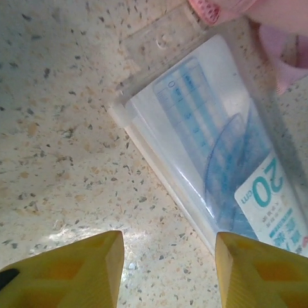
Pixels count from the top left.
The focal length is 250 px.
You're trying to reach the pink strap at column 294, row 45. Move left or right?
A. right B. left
A
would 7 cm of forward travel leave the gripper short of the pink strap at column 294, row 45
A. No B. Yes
B
